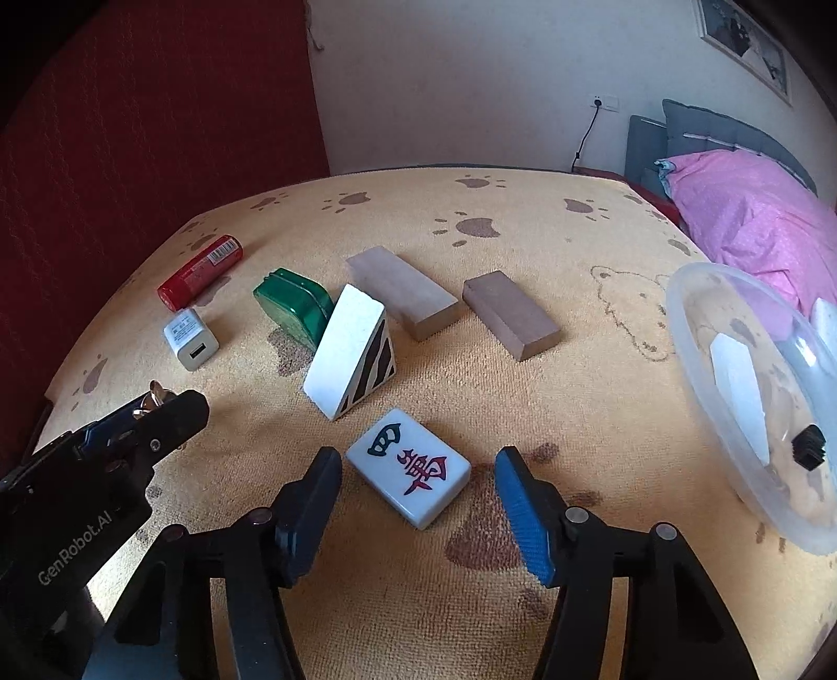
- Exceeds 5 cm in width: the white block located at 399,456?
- No.
